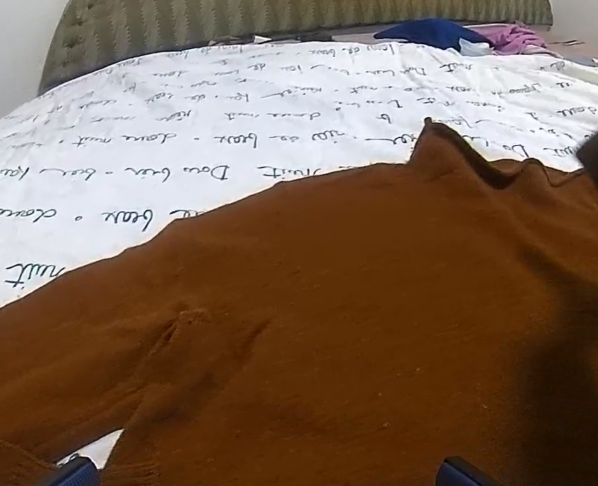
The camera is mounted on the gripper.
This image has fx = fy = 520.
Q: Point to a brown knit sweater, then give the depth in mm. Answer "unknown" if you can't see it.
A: (345, 319), 224 millimeters
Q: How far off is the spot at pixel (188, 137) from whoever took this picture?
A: 447 millimeters
